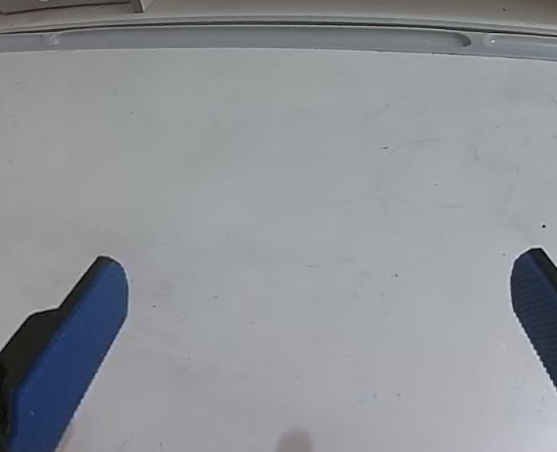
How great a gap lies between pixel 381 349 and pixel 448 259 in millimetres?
61

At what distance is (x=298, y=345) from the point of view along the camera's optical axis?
8.75 inches

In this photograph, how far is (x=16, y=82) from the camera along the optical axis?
1.311 ft

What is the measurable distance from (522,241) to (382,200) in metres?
0.082

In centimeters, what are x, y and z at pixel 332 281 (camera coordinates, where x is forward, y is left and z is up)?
(24.1, -2.7, -2.8)

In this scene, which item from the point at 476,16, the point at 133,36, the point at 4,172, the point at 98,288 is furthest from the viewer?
the point at 133,36

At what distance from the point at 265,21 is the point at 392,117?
17.3cm

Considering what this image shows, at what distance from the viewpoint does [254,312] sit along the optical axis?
9.27 inches

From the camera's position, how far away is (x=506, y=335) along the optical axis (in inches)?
8.15

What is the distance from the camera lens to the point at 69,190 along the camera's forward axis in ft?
0.993

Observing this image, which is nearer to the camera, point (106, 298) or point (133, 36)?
point (106, 298)

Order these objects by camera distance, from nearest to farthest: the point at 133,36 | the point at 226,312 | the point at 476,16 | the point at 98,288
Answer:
the point at 98,288
the point at 226,312
the point at 476,16
the point at 133,36

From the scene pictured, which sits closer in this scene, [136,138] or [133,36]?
[136,138]

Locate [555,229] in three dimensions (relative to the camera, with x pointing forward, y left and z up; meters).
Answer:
(0.237, -0.152, -0.008)

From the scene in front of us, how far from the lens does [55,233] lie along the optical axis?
28.1 cm

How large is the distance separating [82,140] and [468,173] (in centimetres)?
26.8

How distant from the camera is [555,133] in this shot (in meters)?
0.281

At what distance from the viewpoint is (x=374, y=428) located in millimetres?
192

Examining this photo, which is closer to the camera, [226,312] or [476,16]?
[226,312]

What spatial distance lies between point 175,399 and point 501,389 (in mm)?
146

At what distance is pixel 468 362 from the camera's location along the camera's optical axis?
203 millimetres

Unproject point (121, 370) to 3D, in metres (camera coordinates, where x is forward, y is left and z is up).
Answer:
(0.222, 0.077, -0.073)

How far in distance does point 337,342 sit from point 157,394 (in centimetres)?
8.8
